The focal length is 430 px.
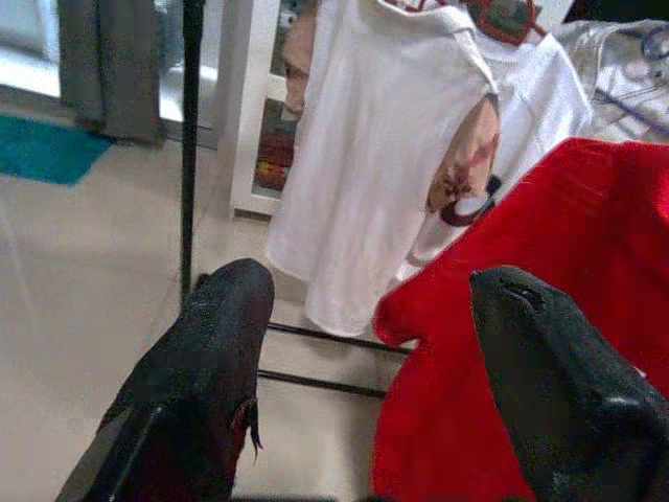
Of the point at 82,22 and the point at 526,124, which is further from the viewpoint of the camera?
the point at 82,22

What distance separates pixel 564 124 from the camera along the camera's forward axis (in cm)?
52.1

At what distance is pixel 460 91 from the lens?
504 mm

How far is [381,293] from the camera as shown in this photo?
2.418 feet

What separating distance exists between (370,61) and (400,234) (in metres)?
0.255

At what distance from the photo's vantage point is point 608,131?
0.640 metres

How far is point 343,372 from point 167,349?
919mm

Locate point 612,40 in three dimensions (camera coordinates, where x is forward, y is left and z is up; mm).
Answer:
(606, -394, 303)

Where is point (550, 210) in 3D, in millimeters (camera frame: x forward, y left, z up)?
(329, -165, 31)

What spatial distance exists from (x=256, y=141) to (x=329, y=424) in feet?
2.340

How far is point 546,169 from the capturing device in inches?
12.96

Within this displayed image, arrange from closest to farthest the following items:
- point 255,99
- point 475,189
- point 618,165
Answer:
point 618,165 → point 475,189 → point 255,99

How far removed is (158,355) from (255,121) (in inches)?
42.62

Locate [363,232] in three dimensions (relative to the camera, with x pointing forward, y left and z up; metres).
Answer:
(0.693, -0.041, 0.030)

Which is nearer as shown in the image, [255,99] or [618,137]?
[618,137]

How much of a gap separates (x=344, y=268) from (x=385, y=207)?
0.155m

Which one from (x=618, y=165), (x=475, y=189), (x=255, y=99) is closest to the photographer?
(x=618, y=165)

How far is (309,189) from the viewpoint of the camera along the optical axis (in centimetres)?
74.8

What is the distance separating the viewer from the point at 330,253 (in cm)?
74.6

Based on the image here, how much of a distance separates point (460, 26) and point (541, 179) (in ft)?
0.808

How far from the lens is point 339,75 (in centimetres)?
62.2

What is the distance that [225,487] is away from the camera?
2.75 inches

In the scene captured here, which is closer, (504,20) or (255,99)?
(504,20)
